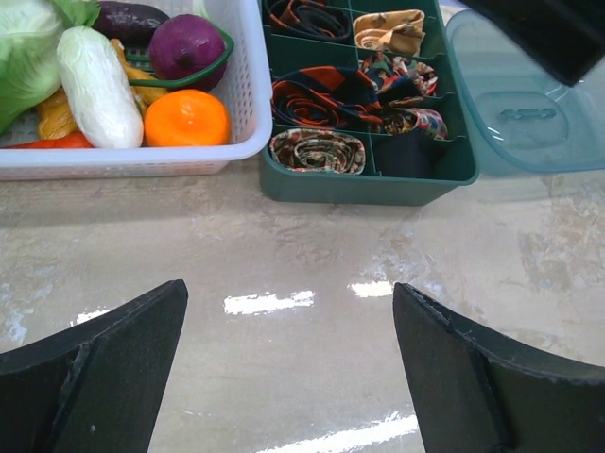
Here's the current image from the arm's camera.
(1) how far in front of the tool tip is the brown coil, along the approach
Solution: Around 24.3cm
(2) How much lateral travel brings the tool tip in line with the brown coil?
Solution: 1.9cm right
